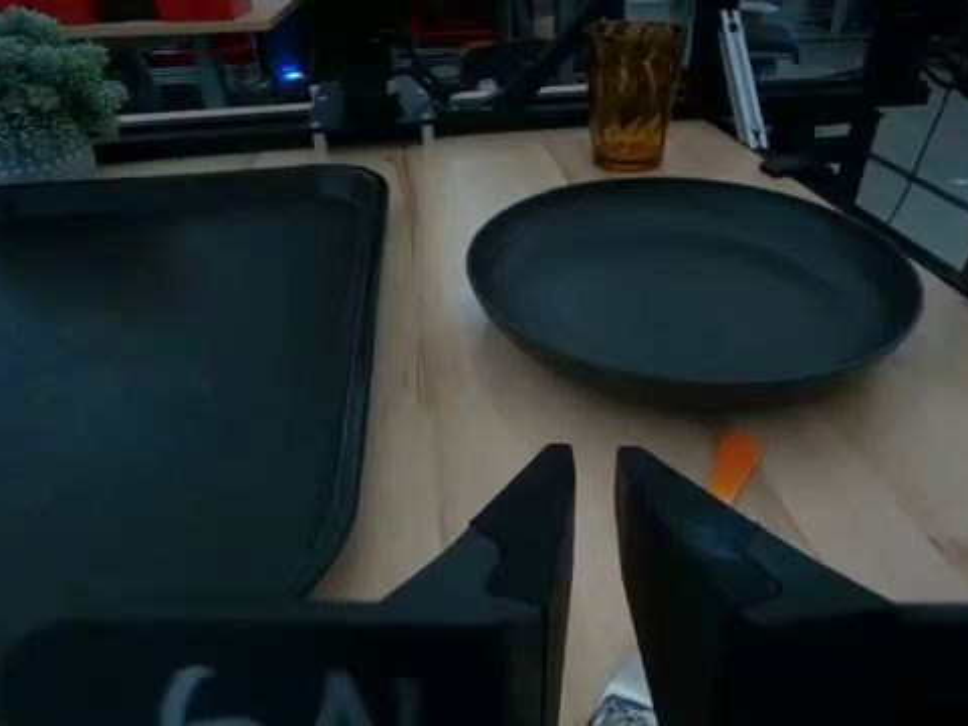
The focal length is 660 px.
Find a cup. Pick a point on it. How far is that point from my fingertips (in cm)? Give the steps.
Where the fingertips would meet: at (606, 483), depth ≈ 11.0 cm
Cup: at (636, 49), depth ≈ 56.3 cm
Ahead = object depth − fingertip depth = 56.3 − 11.0 = 45.3 cm
Right of the fingertips ≈ 6.8 cm
Down from the fingertips ≈ -29.7 cm
Distance = √(ahead² + right² + down²) = √(45.3² + 6.8² + (-29.7)²) = 54.6 cm
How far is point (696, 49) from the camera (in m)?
0.727
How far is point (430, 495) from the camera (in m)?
0.281
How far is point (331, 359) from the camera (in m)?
0.363
